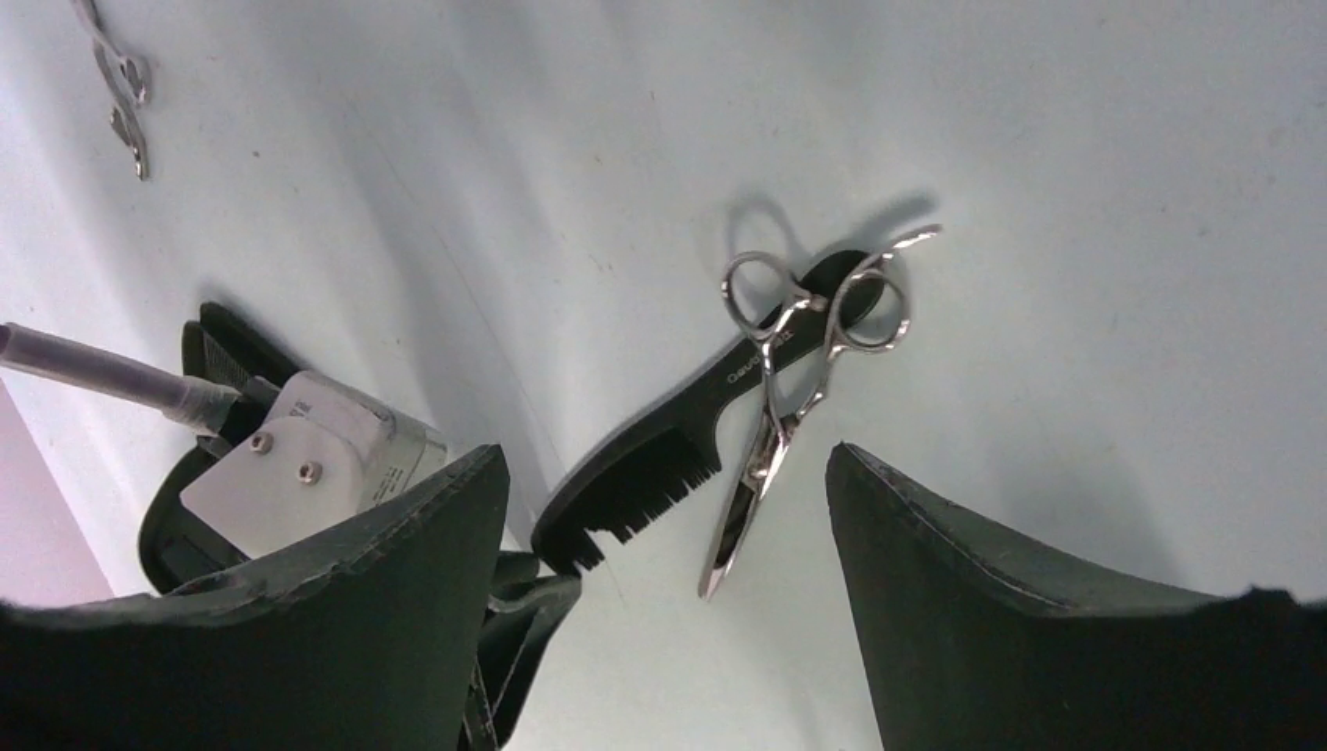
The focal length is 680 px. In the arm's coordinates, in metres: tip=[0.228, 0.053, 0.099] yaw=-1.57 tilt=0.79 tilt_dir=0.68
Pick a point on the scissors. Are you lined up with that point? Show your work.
Scissors: pixel (776, 426)
Where the gripper would land, going straight down: (810, 363)
Error right in the image ≈ -0.010 m
Error up in the image ≈ -0.024 m
Image right, in the arm's axes = (cos(yaw), sin(yaw)) = (cos(-1.57), sin(-1.57)) = (0.001, -1.000)
Image up, in the arm's axes = (-sin(yaw), cos(yaw)) = (1.000, 0.001)
Move = error right · image right + error up · image up = -0.010 · (0.001, -1.000) + (-0.024) · (1.000, 0.001) = (-0.024, 0.010) m
Goal = tip + move = (0.228, 0.053) + (-0.024, 0.010) = (0.204, 0.063) m
Distance to move = √((-0.024)² + 0.010²) = 0.026 m
Lined up (within 0.02 m)? 0.026 ≥ 0.02, so no
